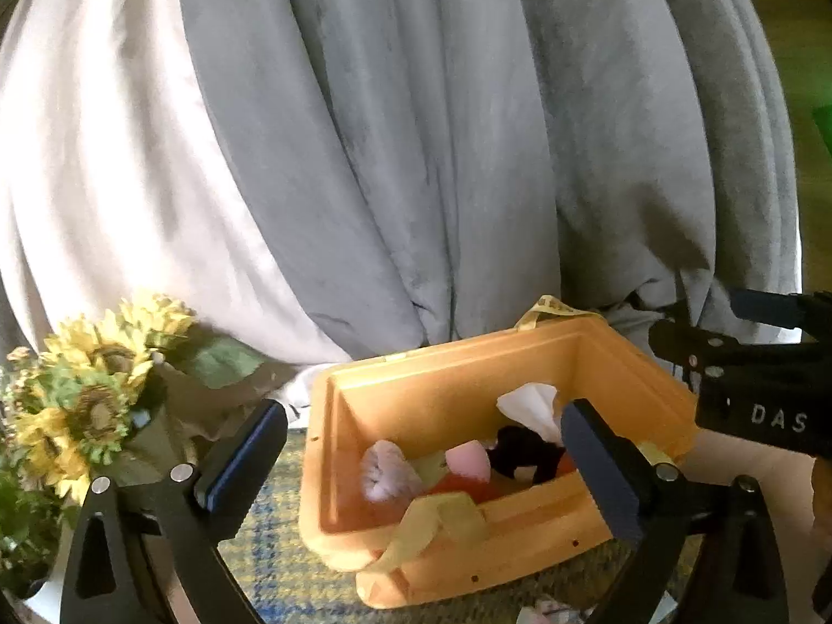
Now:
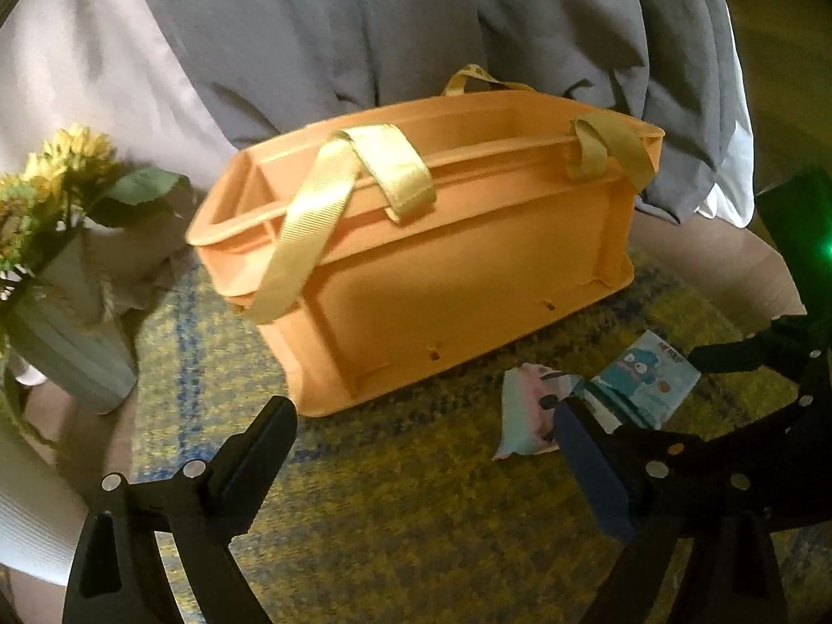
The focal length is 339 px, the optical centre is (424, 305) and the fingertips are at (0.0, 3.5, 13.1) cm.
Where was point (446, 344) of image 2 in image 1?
[485, 572]
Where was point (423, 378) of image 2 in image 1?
[462, 594]
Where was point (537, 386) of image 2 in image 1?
[542, 622]
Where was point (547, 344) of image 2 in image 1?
[565, 572]
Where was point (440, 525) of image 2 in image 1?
out of view
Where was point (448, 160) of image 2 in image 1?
[507, 517]
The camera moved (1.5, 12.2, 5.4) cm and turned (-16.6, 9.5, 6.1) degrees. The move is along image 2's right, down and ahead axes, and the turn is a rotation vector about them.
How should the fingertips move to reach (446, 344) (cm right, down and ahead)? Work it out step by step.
In image 1: (485, 572)
Lens distortion: too large to triangulate
Depth by eye ≈ 22.4 cm
Right of the camera = (x - centre x) * depth / focal length = (446 - 424) * 22.4 / 339 = 1.5 cm
Down from the camera = (y - centre y) * depth / focal length = (344 - 305) * 22.4 / 339 = 2.6 cm
From the fingertips = (right, down, depth) - fingertips = (1.5, 2.6, 22.4) - (0.0, 3.5, 13.1) = (1.5, -0.9, 9.3) cm
Would the fingertips close on that exact spot? no
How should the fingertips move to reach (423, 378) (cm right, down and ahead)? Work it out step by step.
In image 1: (462, 594)
Lens distortion: too large to triangulate
Depth by eye ≈ 21.2 cm
Right of the camera = (x - centre x) * depth / focal length = (423 - 424) * 21.2 / 339 = -0.1 cm
Down from the camera = (y - centre y) * depth / focal length = (378 - 305) * 21.2 / 339 = 4.6 cm
From the fingertips = (right, down, depth) - fingertips = (-0.1, 4.6, 21.2) - (0.0, 3.5, 13.1) = (-0.1, 1.1, 8.1) cm
Would the fingertips close on that exact spot? no
